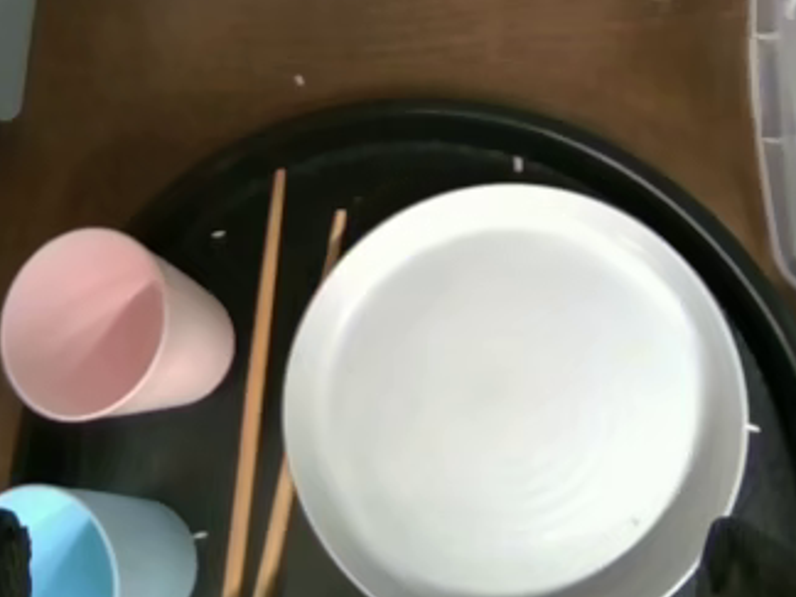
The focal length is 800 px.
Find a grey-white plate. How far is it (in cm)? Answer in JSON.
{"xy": [517, 401], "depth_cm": 34.0}
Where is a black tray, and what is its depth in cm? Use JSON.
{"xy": [374, 156], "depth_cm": 38.6}
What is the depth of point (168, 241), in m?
0.41
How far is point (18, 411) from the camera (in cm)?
42.1
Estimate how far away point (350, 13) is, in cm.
41.3
